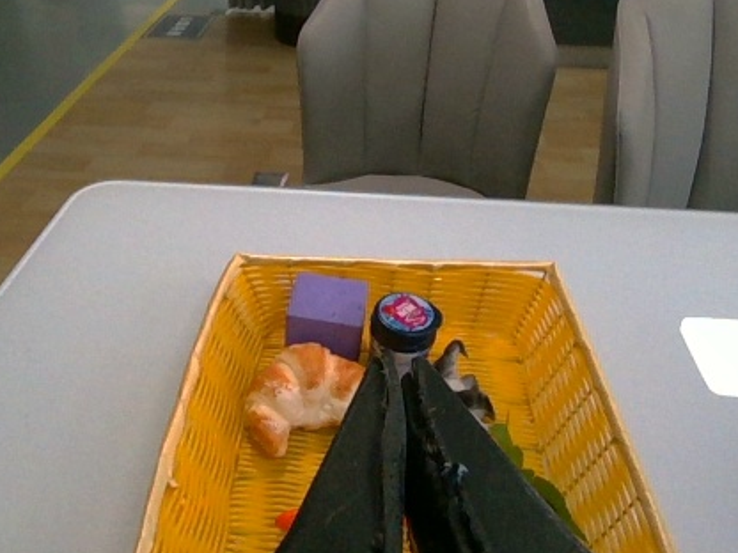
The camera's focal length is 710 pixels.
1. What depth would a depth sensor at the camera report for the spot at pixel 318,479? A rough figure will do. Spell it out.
seven centimetres
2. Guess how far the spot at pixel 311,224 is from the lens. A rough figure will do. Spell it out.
seventy-nine centimetres
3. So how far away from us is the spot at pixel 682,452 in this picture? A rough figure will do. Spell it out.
fifty-four centimetres
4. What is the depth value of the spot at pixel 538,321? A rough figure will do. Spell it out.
fifty-nine centimetres
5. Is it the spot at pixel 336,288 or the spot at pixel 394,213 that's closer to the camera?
the spot at pixel 336,288
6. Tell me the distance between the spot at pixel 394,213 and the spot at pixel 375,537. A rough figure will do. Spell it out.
seventy-five centimetres
